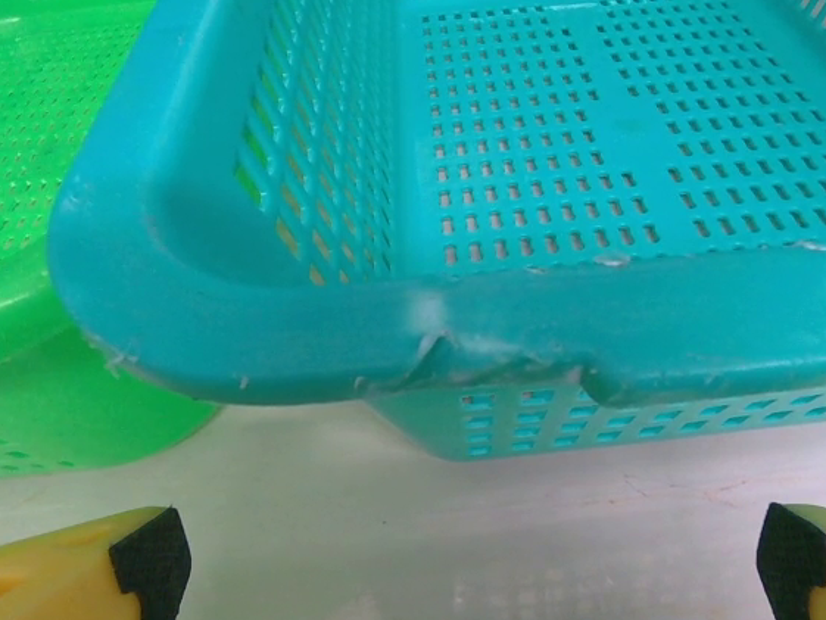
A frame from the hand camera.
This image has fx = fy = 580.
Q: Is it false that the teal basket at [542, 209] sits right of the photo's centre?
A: No
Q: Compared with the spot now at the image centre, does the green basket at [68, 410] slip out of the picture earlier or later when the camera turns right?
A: Earlier
